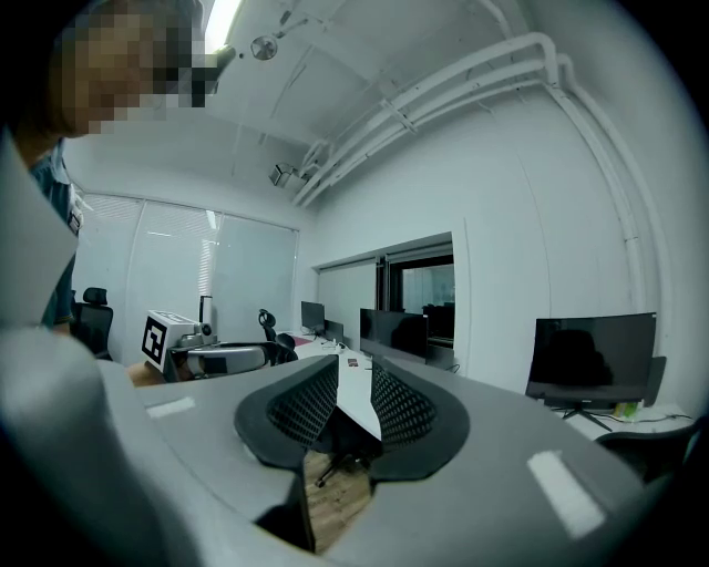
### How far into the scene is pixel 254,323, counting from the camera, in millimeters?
Pixel 254,323 sits about 2094 millimeters away.

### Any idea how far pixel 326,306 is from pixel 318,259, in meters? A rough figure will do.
It comes to 0.71 meters.

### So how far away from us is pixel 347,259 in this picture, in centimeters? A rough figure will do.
It's roughly 203 centimeters from the lens.

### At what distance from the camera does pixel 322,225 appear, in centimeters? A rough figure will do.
Looks like 252 centimeters.

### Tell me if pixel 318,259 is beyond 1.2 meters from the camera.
yep

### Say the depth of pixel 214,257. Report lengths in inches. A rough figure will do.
It's 71 inches away.

